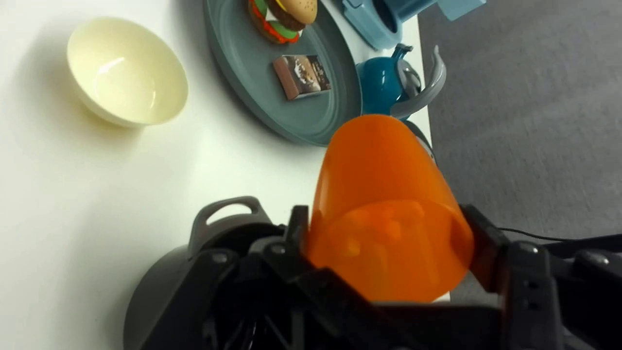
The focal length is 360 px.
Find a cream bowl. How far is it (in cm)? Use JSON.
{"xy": [127, 73], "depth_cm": 26.4}
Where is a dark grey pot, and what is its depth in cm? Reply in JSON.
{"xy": [160, 287], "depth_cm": 23.4}
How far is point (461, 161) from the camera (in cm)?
117.8
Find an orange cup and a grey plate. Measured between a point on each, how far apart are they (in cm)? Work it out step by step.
Orange cup: at (374, 160), depth ~ 16.0 cm
Grey plate: at (316, 114), depth ~ 44.6 cm
Gap in the image plane ~ 7.4 cm
Depth gap = 44.6 - 16.0 = 28.6 cm
Distance = sqrt(gap in the image plane**2 + depth gap**2) = sqrt(7.4**2 + 28.6**2) = 29.5 cm
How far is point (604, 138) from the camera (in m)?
0.922
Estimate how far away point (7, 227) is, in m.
0.203
